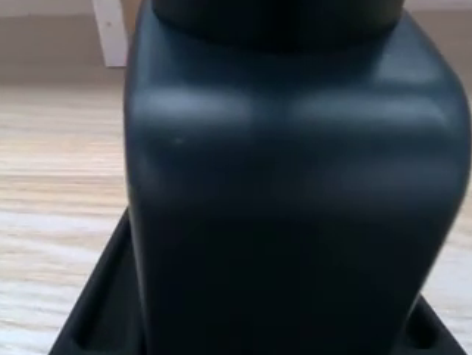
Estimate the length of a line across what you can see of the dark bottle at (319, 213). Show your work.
Real span ≈ 3.6 cm
Edges: (131, 213), (455, 213)
Span in the image = 455 - 131 = 324 px
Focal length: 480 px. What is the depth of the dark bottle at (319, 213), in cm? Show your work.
Depth = focal length · real span / span in the image = 480 · 3.6 / 324 = 5.3 cm
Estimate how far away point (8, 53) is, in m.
0.368
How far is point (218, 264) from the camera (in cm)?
5.7
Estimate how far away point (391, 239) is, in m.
0.054
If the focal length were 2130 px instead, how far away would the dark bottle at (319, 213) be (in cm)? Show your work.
Depth = focal length · real span / span in the image = 2130 · 3.6 / 324 = 23.7 cm
